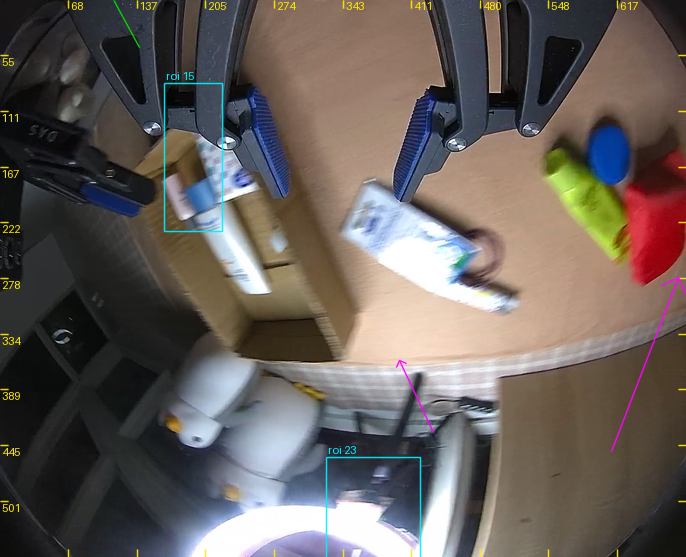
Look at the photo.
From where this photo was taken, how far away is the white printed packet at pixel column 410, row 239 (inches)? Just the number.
8.5
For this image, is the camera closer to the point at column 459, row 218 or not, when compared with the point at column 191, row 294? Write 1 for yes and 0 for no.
1
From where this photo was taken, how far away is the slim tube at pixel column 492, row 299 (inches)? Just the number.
8.7
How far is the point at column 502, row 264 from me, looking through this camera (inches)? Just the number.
8.2
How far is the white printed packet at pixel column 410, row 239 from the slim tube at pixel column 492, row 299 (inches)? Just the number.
4.0
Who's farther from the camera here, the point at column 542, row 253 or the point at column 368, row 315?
point at column 368, row 315
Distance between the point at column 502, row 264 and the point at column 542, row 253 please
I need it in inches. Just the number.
1.7
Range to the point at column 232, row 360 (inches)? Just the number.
13.8
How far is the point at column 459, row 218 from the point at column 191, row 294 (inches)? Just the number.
11.7
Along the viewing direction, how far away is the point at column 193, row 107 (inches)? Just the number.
2.4
